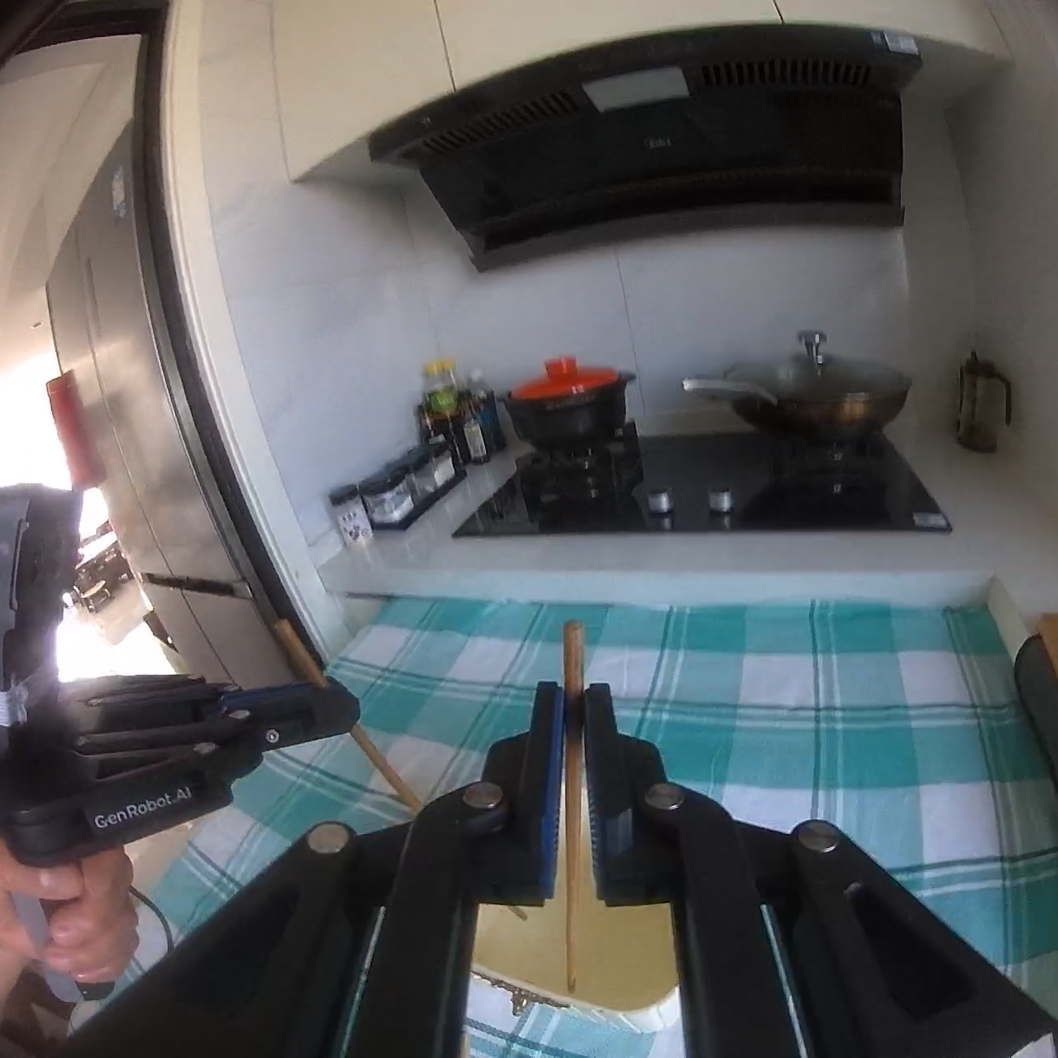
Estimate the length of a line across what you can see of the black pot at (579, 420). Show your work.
True size ≈ 19.2 cm
Edges: (514, 427), (625, 405)
Apparent size = √((625 - 514)² + (427 - 405)²) = 113 px
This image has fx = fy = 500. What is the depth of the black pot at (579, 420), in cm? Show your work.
Distance from the camera = focal length × true size / apparent size = 500 × 19.2 / 113 = 85.0 cm
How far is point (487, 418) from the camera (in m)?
1.116
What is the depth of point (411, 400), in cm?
104.6
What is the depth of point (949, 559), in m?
0.479
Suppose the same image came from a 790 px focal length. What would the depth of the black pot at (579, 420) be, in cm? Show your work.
Distance from the camera = focal length × true size / apparent size = 790 × 19.2 / 113 = 134.2 cm
